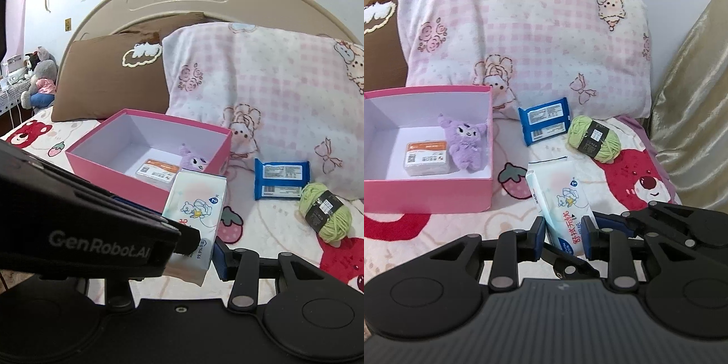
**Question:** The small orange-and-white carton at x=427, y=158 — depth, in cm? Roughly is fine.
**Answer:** Along the camera's viewing axis, the small orange-and-white carton at x=427, y=158 is 33 centimeters out.

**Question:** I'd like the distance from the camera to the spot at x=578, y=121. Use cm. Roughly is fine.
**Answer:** From the viewpoint of this photo, the spot at x=578, y=121 is 43 centimeters away.

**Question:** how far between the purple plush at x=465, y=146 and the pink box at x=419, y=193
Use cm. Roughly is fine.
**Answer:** A straight line from the purple plush at x=465, y=146 to the pink box at x=419, y=193 would be 13 centimeters long.

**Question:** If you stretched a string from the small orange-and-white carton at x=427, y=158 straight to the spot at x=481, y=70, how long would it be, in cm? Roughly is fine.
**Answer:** The estimated distance from the spot at x=481, y=70 to the small orange-and-white carton at x=427, y=158 is 20 centimeters.

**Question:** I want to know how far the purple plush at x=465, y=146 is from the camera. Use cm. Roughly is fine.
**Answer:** From the lens, the purple plush at x=465, y=146 is about 35 centimeters away.

